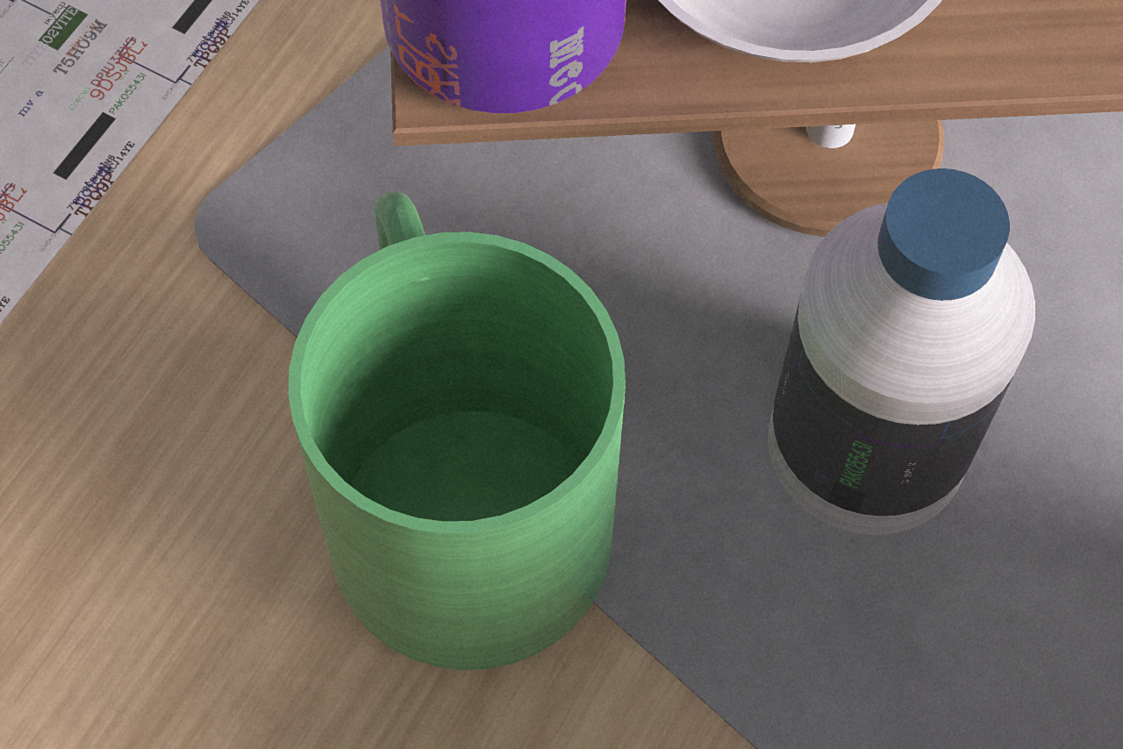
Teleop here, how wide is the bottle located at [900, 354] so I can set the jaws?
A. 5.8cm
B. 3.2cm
A
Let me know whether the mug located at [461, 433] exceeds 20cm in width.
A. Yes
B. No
B
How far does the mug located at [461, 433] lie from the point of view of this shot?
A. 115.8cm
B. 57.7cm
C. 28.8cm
B
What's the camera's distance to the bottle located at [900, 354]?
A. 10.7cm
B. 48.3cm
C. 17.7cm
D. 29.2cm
B
